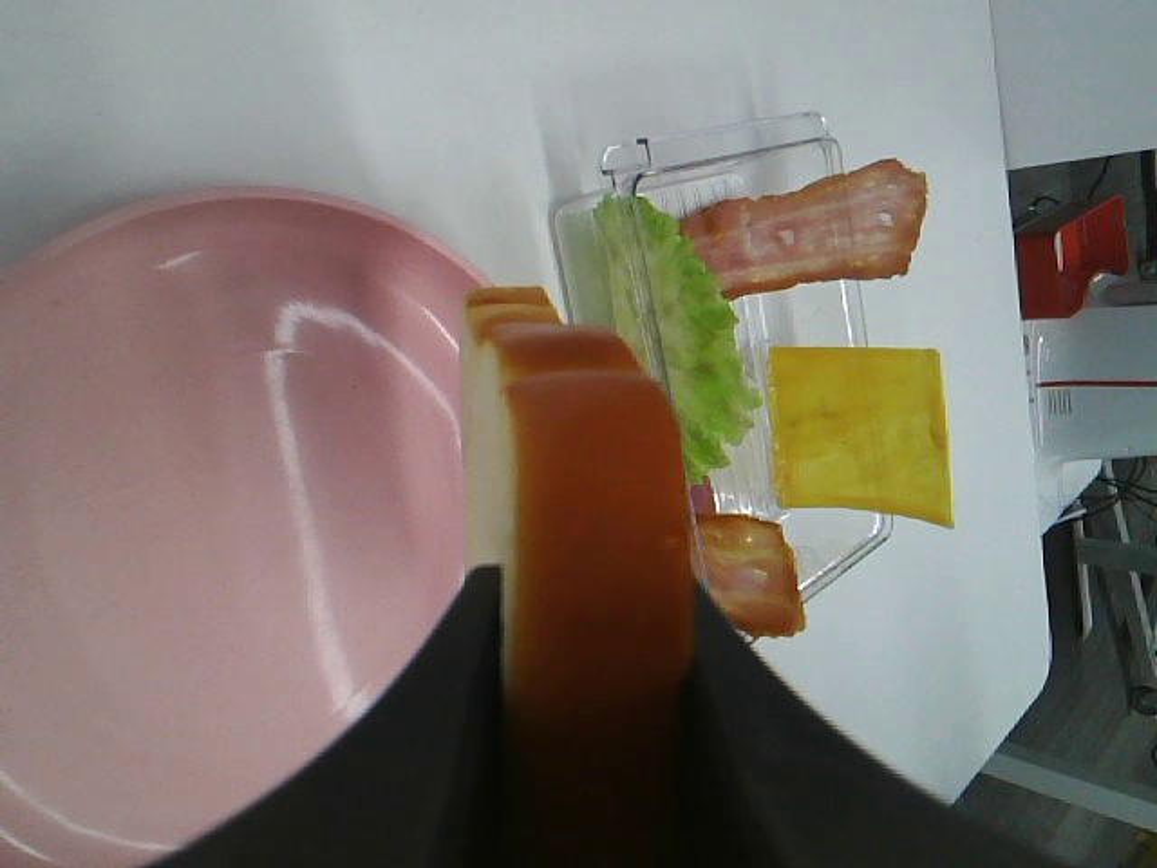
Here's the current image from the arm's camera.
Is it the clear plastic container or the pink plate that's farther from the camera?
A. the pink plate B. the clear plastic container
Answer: B.
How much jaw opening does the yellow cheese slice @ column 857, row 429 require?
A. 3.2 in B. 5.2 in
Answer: A.
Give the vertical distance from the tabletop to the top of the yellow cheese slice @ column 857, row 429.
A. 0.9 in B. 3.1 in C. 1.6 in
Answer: B.
